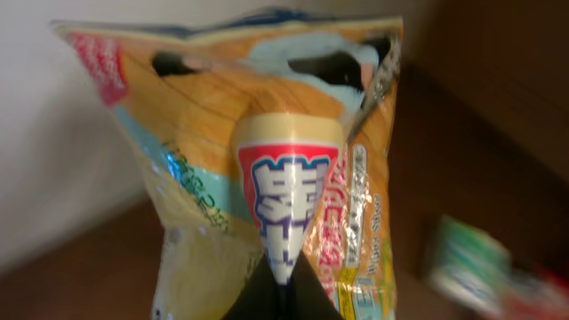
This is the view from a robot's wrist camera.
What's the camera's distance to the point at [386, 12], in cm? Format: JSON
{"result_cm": 38.7}

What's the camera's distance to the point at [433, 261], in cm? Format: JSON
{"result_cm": 31.6}

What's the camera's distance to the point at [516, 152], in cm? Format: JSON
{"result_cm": 38.8}

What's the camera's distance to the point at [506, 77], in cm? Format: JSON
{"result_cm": 37.2}

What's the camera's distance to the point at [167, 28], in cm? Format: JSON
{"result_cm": 23.7}

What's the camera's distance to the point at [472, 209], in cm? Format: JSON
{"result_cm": 34.8}

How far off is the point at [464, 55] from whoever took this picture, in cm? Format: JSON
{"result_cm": 40.4}

